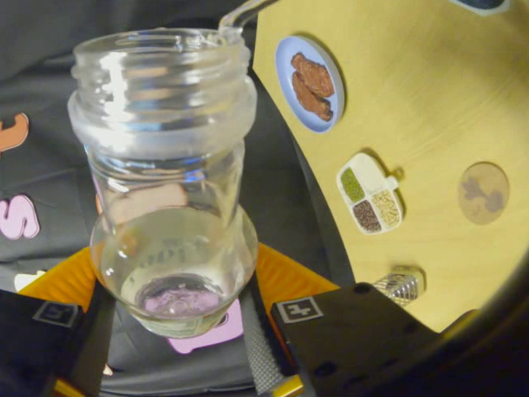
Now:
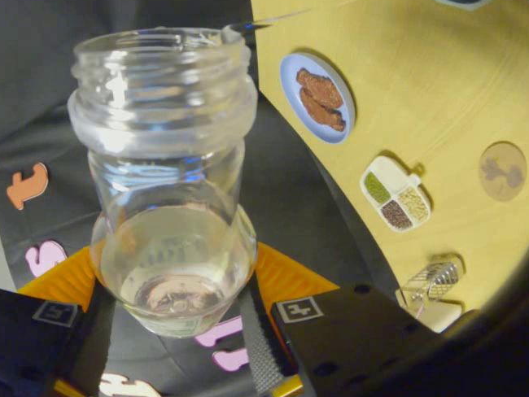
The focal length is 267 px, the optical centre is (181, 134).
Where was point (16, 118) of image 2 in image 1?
[6, 67]
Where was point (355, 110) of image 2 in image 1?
[344, 102]
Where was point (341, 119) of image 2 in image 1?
[329, 109]
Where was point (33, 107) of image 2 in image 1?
[25, 58]
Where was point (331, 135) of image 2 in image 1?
[316, 123]
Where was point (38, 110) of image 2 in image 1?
[29, 61]
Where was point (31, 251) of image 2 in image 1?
[1, 205]
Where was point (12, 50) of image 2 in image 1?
[13, 2]
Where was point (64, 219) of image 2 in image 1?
[39, 173]
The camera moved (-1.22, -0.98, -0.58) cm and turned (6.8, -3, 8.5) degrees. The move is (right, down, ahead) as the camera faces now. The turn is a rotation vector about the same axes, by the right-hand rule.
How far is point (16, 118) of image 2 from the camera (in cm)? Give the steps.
In image 1: (6, 67)
Lens distortion: too large to triangulate
Estimated depth ≈ 120.4 cm
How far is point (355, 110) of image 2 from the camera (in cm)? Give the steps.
In image 1: (344, 102)
Lens distortion: too large to triangulate
Estimated depth ≈ 37.5 cm
